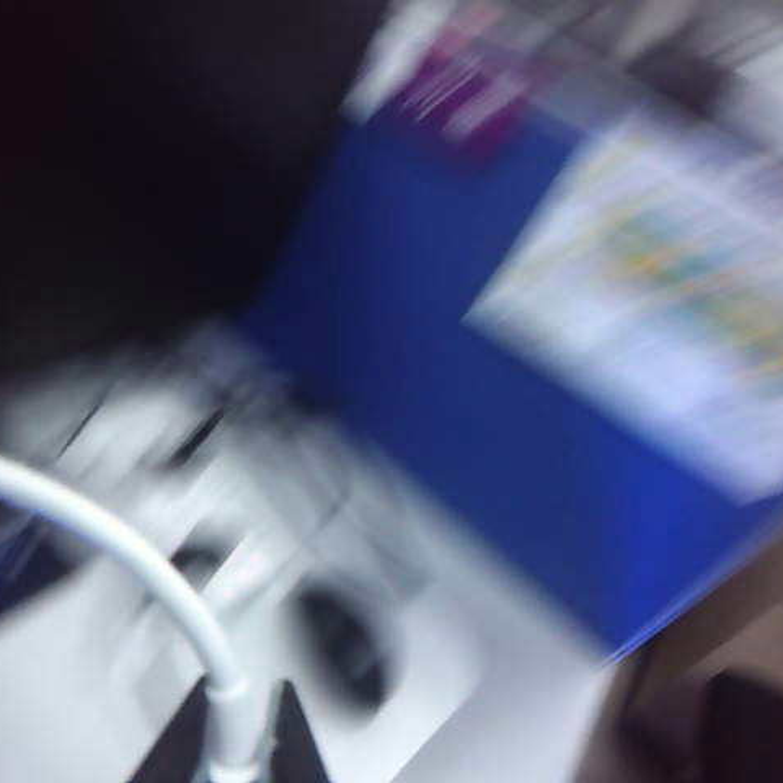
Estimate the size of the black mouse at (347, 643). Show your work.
Real size ≈ 10.4 cm
Endpoints: (308, 586), (385, 697)
Apparent size = √((385 - 308)² + (697 - 586)²) = 135 px
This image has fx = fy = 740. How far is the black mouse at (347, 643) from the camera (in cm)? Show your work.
Depth = focal length · real size / apparent size = 740 · 10.4 / 135 = 57.0 cm
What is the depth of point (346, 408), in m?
0.830
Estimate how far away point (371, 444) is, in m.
0.826
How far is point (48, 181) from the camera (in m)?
0.335
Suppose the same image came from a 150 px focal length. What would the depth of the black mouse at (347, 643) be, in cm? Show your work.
Depth = focal length · real size / apparent size = 150 · 10.4 / 135 = 11.6 cm
